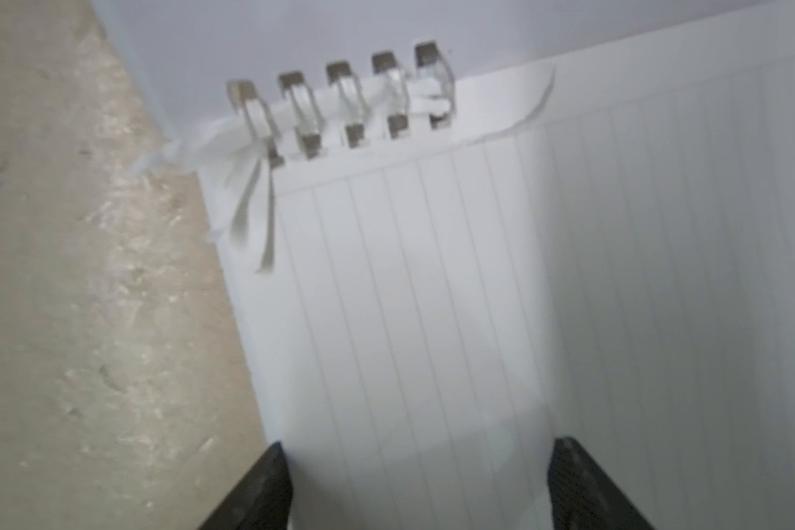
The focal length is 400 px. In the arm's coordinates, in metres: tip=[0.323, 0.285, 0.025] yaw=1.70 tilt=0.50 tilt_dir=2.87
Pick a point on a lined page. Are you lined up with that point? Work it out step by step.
Lined page: pixel (690, 277)
Going straight down, the gripper lands at: (420, 459)
Gap right in the image ≈ 0.070 m
Gap up in the image ≈ 0.043 m
Image right, in the arm's axes = (cos(yaw), sin(yaw)) = (cos(1.70), sin(1.70)) = (-0.129, 0.992)
Image up, in the arm's axes = (-sin(yaw), cos(yaw)) = (-0.992, -0.129)
Move = gap right × image right + gap up × image up = 0.070 × (-0.129, 0.992) + 0.043 × (-0.992, -0.129) = (-0.052, 0.064) m
New position = tip + move = (0.323, 0.285) + (-0.052, 0.064) = (0.271, 0.349) m
Distance to move = √((-0.052)² + 0.064²) = 0.082 m
Lined up (within 0.02 m)? 0.082 ≥ 0.02, so no
